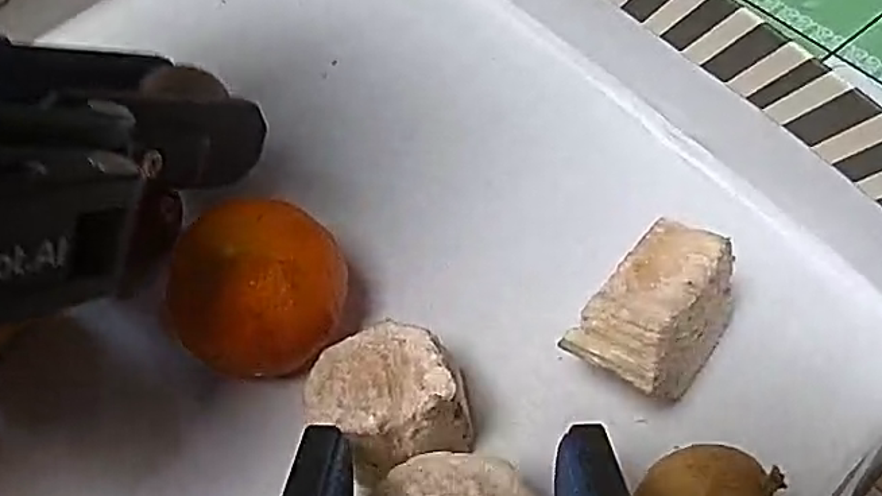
(1) Which vertical edge of the frame is the closest one to the orange located at 254,283, right or left? Format: JSON
Solution: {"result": "left"}
(2) If this photo were printed across a two-page spread, which page would the wedge-shaped beige block located at 652,309 be on, right or left? Format: JSON
Solution: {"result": "right"}
(3) To approach the orange located at 254,283 from the side facing the small yellow-brown fruit located at 707,495, do I come in from the right or left, in the camera view? Format: JSON
Solution: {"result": "right"}
